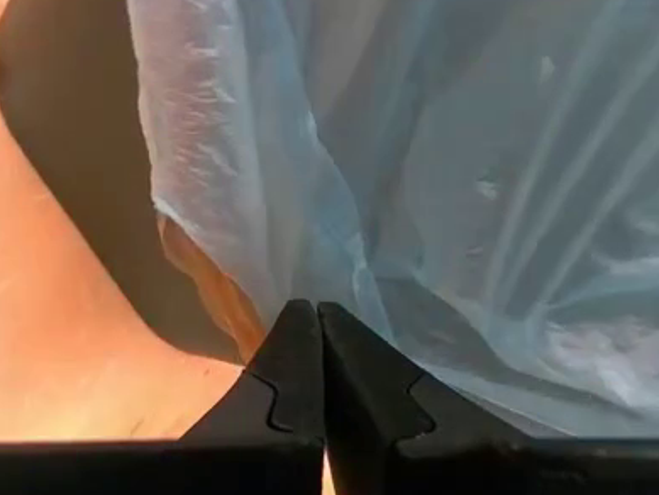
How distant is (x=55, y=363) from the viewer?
164 millimetres

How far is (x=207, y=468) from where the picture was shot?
34mm

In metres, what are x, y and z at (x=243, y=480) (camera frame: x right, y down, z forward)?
(-0.006, 0.015, 0.035)

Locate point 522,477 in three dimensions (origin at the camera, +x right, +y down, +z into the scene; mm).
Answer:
(12, 15, 38)

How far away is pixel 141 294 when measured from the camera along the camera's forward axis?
0.186 m

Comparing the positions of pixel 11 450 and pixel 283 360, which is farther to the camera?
pixel 283 360

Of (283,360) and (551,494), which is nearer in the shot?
(551,494)

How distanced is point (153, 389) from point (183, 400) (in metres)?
0.014

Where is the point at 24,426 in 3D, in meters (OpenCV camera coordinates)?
(-0.090, 0.053, 0.154)

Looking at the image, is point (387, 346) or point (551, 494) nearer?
point (551, 494)

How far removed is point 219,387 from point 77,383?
58mm

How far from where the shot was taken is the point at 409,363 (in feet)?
0.259

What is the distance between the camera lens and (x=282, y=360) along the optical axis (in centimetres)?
7.6

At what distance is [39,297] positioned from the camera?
162 millimetres

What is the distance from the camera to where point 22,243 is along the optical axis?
0.520ft

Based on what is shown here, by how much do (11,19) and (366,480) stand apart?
169 mm

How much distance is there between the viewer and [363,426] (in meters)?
0.071

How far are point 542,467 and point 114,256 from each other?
6.56 inches

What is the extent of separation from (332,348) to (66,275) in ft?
0.399

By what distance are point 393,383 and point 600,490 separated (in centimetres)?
3.5

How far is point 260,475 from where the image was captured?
0.035m
